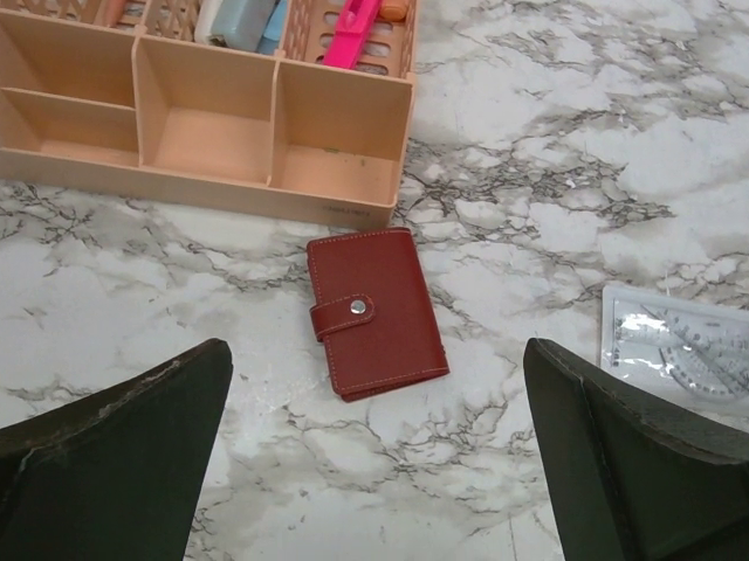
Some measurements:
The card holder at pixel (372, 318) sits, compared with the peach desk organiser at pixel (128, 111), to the right in the photo.
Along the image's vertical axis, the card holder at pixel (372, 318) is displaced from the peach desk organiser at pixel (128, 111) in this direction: down.
